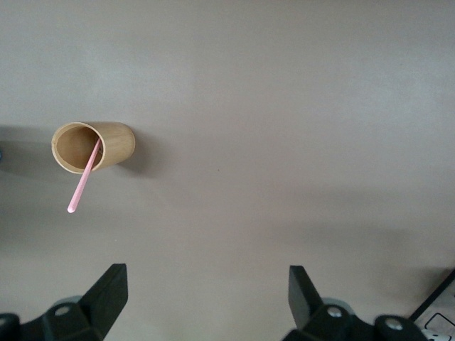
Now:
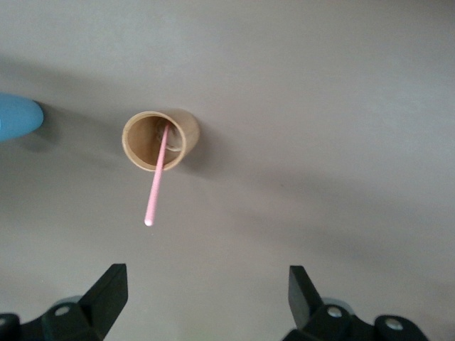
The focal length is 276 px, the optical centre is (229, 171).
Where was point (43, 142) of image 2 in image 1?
[4, 176]
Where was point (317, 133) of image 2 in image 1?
[236, 116]
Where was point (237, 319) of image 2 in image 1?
[212, 306]
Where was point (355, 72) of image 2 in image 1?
[253, 56]
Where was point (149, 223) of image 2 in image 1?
[71, 210]
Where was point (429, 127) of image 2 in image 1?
[332, 89]
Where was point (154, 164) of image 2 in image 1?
[85, 168]
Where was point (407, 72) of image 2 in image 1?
[299, 46]
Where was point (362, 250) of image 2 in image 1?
[308, 215]
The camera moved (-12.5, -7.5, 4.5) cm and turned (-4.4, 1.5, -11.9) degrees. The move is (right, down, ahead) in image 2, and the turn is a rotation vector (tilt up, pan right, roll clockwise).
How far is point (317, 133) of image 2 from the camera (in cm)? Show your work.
In image 1: (236, 116)
Lens distortion: small
Corrected for the turn = (236, 116) rotated by (4.4, -1.5, 11.9) degrees = (242, 96)
Parallax in x = 242 − 317 = -75 px
Pixels from centre = 242 − 229 = 13 px
Depth = (focal length × move right − pixels from centre × move ahead) ÷ parallax = (276 × (-12.5) − 13 × 4.5) ÷ (-75) = (-3450 − 58.5) ÷ (-75) = -3508.5 ÷ (-75) = 46.8 cm
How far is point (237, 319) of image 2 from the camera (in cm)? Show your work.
In image 1: (212, 306)
Lens distortion: small
Corrected for the turn = (212, 306) rotated by (4.4, -1.5, 11.9) degrees = (181, 274)
Parallax in x = 181 − 237 = -56 px
Pixels from centre = 181 − 229 = -48 px
Depth = (focal length × move right − pixels from centre × move ahead) ÷ parallax = (276 × (-12.5) − (-48) × 4.5) ÷ (-56) = (-3450 − (-216)) ÷ (-56) = -3234 ÷ (-56) = 57.8 cm
